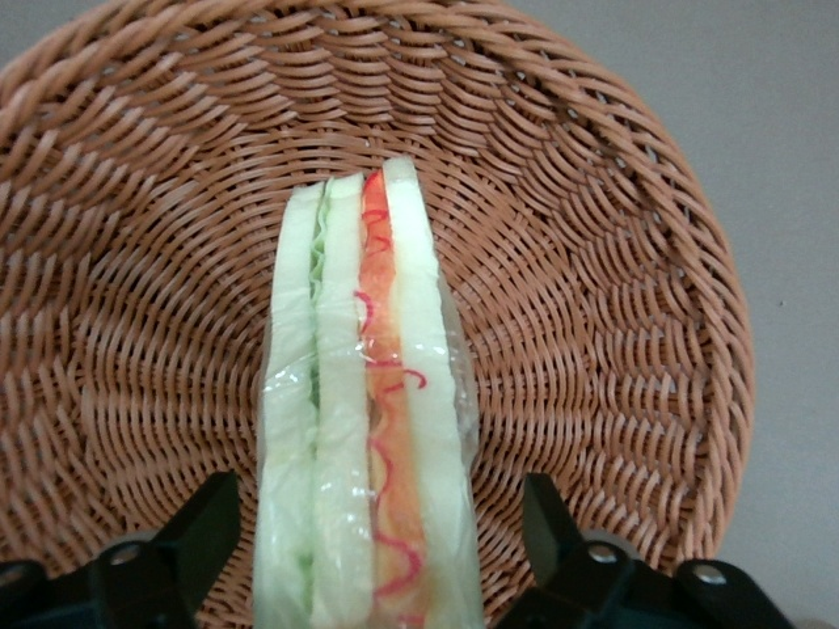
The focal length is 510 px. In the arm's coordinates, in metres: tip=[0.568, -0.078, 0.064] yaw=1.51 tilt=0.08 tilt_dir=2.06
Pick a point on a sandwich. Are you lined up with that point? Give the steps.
Sandwich: pixel (367, 393)
Going straight down, the gripper lands at: (385, 484)
Gap right in the image ≈ -0.003 m
Gap up in the image ≈ 0.039 m
Image right, in the arm's axes = (cos(yaw), sin(yaw)) = (cos(1.51), sin(1.51)) = (0.061, 0.998)
Image up, in the arm's axes = (-sin(yaw), cos(yaw)) = (-0.998, 0.061)
Move = gap right × image right + gap up × image up = -0.003 × (0.061, 0.998) + 0.039 × (-0.998, 0.061) = (-0.039, -0.001) m
New position = tip + move = (0.568, -0.078) + (-0.039, -0.001) = (0.529, -0.079) m
Distance to move = √((-0.039)² + (-0.001)²) = 0.039 m
Lined up (within 0.02 m)? 0.039 ≥ 0.02, so no
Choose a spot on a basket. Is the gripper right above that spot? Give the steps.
Basket: pixel (590, 262)
Going straight down, the gripper lands at: (385, 484)
Gap right in the image ≈ 0.083 m
Gap up in the image ≈ 0.069 m
Image right, in the arm's axes = (cos(yaw), sin(yaw)) = (cos(1.51), sin(1.51)) = (0.061, 0.998)
Image up, in the arm's axes = (-sin(yaw), cos(yaw)) = (-0.998, 0.061)
Move = gap right × image right + gap up × image up = 0.083 × (0.061, 0.998) + 0.069 × (-0.998, 0.061) = (-0.064, 0.087) m
New position = tip + move = (0.568, -0.078) + (-0.064, 0.087) = (0.504, 0.009) m
Distance to move = √((-0.064)² + 0.087²) = 0.108 m
Lined up (within 0.02 m)? 0.108 ≥ 0.02, so no
